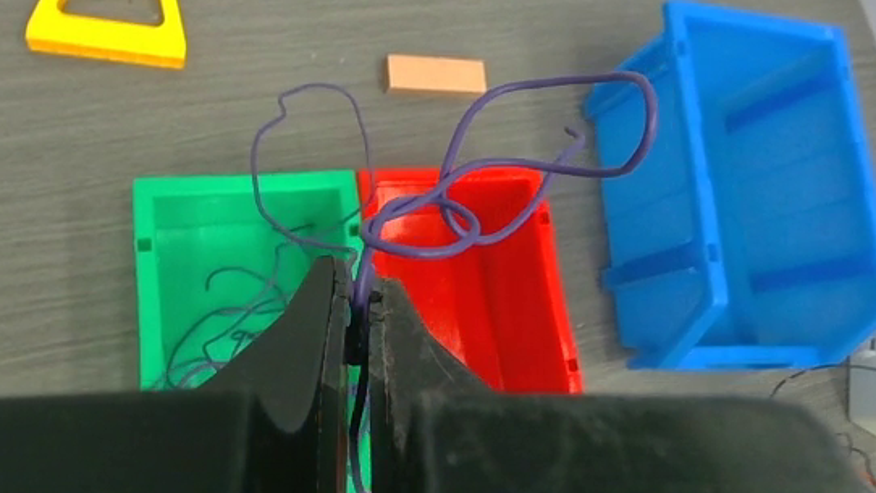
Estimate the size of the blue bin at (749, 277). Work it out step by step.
True size: about 24.1 cm
Edges: (752, 13), (752, 367)
Size in the image = 367 - 13 = 354 px
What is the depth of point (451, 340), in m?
0.468
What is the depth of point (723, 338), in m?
0.536
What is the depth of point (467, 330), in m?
0.473
